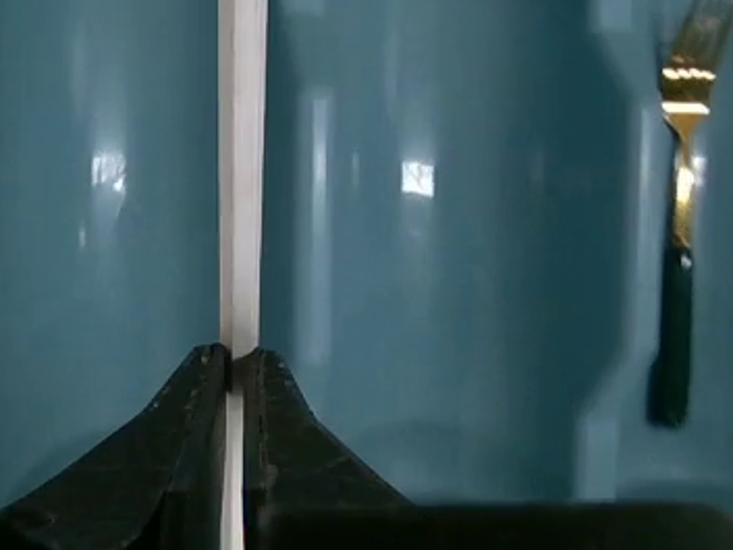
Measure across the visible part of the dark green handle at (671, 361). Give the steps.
Real size ~ 8.1 cm
Endpoints: (666, 426), (681, 248)
Apparent size = sqrt((681 - 666)**2 + (426 - 248)**2) = 179 px
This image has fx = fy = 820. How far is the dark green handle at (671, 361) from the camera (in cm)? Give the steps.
Depth = focal length * real size / apparent size = 820 * 8.1 / 179 = 37.1 cm
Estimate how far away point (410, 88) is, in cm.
33.7
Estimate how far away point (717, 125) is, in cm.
36.6
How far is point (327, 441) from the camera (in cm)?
9.8
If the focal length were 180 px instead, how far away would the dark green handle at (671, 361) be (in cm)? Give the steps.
Depth = focal length * real size / apparent size = 180 * 8.1 / 179 = 8.1 cm
